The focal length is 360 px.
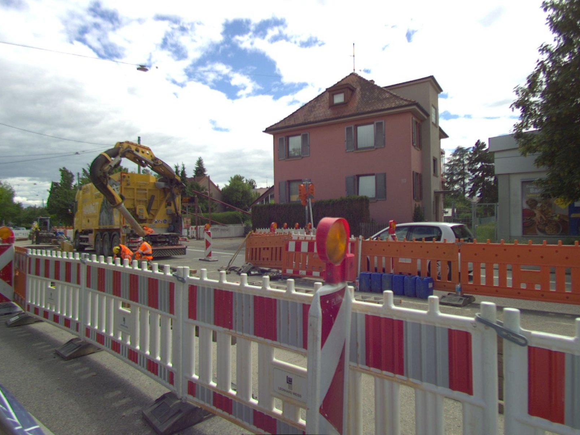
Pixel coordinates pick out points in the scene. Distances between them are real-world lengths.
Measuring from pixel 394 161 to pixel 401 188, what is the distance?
148cm

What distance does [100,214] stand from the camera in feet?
56.8

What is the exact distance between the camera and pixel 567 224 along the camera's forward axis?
1555 centimetres

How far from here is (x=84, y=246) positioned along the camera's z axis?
19857 mm

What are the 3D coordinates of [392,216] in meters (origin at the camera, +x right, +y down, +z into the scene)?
(5.66, -0.07, 20.06)

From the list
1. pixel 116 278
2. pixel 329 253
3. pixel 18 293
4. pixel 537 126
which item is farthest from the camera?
pixel 537 126

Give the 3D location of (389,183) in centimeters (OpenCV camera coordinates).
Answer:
(552, -181, 2011)

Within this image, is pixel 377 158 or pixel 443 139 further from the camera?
pixel 443 139

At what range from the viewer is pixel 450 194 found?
70.6 feet

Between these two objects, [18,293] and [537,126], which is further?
[537,126]

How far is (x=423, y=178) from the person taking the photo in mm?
21518

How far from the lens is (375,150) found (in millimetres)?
20437

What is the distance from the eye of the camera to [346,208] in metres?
17.9

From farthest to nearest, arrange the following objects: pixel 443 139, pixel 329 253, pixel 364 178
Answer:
1. pixel 443 139
2. pixel 364 178
3. pixel 329 253

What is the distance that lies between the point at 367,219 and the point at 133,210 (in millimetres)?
10627

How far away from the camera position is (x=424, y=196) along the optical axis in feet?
70.6

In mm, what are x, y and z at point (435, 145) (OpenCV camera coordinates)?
(8967, -4339, 22361)

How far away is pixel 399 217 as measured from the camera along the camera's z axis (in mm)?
19840

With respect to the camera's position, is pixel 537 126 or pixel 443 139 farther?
pixel 443 139

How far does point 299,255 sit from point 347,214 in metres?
9.19

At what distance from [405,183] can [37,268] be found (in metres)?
17.6

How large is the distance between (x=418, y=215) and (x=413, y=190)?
142 centimetres

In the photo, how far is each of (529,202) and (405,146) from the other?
20.9 ft
